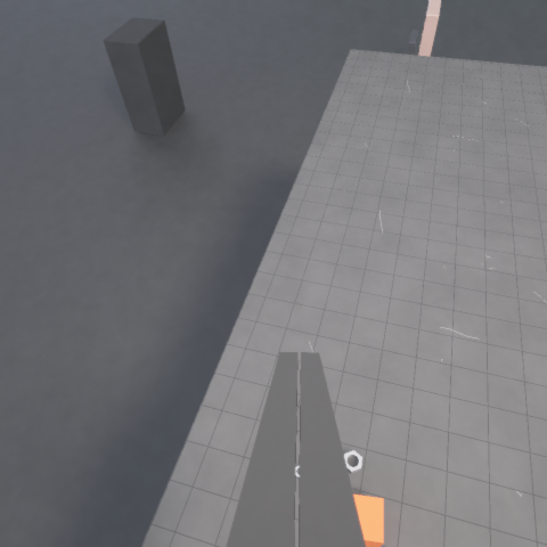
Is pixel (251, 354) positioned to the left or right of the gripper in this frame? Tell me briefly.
My answer: left.
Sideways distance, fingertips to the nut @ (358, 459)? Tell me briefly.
Roughly 54 millimeters right for the nut @ (358, 459).
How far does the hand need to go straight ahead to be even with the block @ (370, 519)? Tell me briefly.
Something like 124 millimeters.
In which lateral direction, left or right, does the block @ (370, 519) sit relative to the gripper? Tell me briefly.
Should be right.
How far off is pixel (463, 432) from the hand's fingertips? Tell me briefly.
Pixel (463, 432) is 340 millimeters away.
